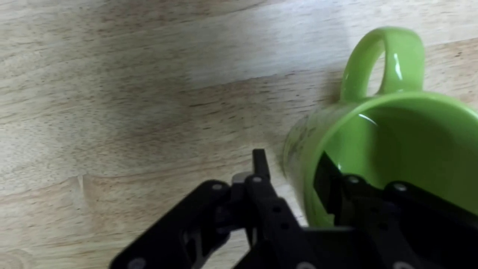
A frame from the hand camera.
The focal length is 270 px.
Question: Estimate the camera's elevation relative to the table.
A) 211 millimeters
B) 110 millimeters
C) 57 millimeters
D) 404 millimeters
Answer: A

